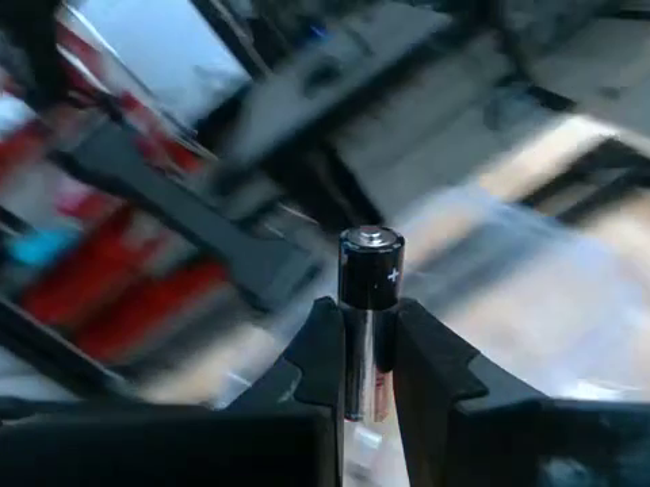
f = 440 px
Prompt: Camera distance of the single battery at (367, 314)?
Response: Maybe 0.093 meters.

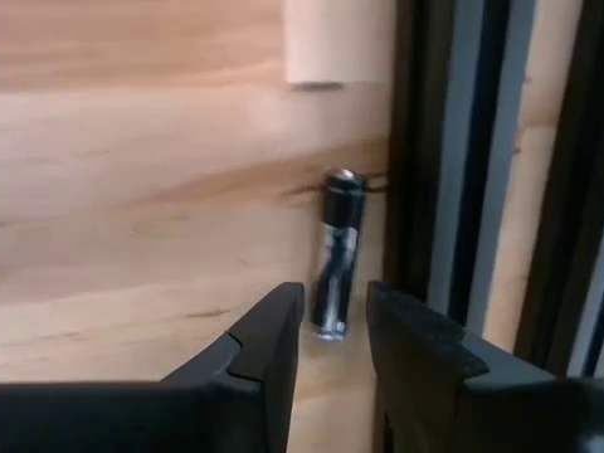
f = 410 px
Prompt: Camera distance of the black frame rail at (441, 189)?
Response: Maybe 0.095 meters.

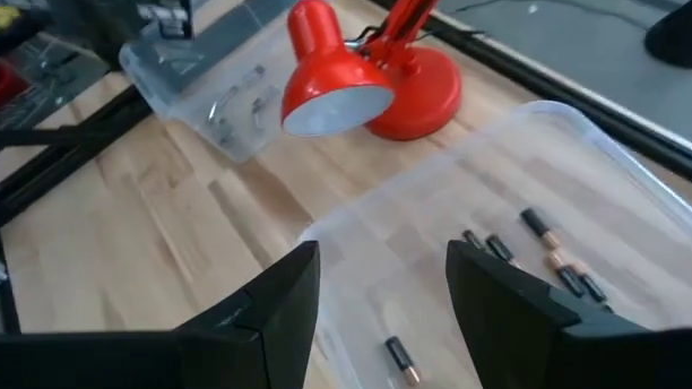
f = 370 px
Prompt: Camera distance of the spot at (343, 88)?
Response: Maybe 0.333 meters.

